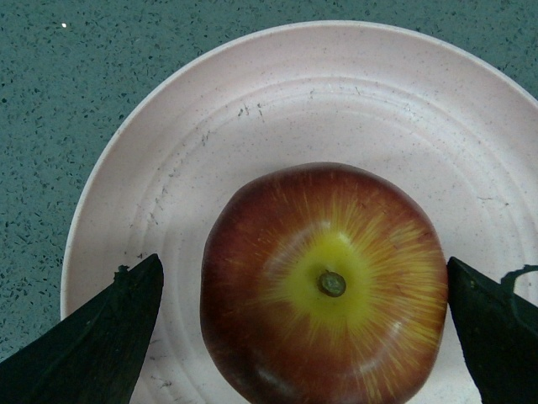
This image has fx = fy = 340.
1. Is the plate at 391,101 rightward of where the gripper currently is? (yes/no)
Yes.
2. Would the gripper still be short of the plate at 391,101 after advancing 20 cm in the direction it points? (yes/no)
No.
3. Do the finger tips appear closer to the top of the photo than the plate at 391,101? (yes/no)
No.
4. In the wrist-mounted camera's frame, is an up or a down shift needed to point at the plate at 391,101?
Up.
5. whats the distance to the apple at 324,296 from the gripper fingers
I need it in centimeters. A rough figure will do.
~2 cm.
